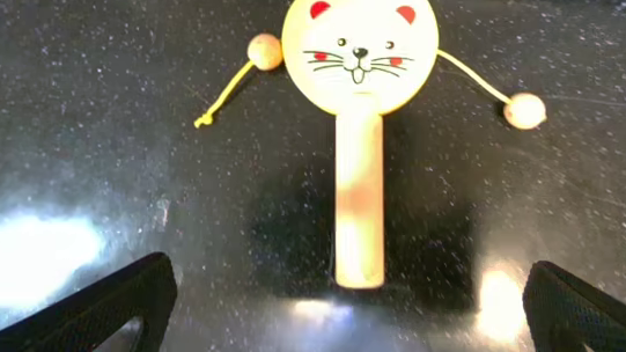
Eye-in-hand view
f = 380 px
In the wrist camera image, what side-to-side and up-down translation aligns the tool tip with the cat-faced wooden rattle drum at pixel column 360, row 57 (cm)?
0.2 cm right and 4.2 cm up.
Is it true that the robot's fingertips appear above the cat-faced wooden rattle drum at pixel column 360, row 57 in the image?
No.
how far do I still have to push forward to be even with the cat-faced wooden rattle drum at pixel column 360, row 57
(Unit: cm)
4.7 cm.
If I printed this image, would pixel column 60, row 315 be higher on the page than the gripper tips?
No.
